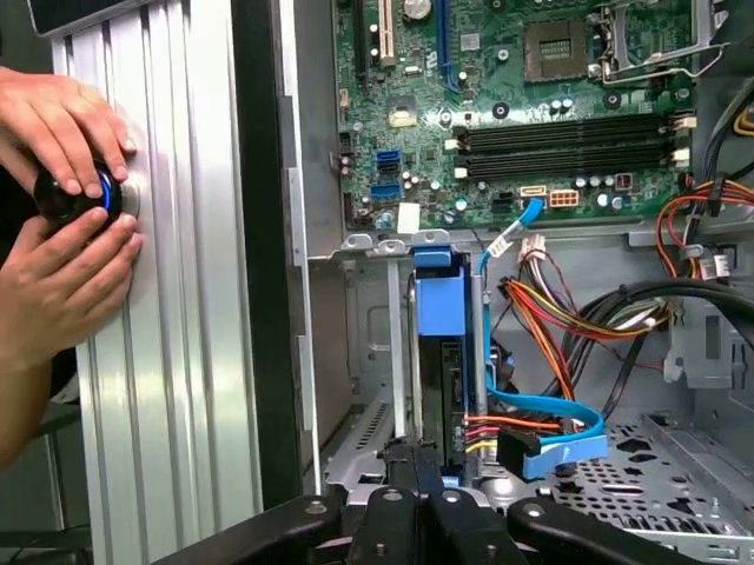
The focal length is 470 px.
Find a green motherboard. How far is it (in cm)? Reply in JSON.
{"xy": [477, 108], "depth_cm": 34.2}
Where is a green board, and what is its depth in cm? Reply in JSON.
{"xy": [483, 32], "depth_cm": 33.9}
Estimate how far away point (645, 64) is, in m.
0.306
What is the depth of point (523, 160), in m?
0.333
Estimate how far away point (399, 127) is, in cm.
35.4
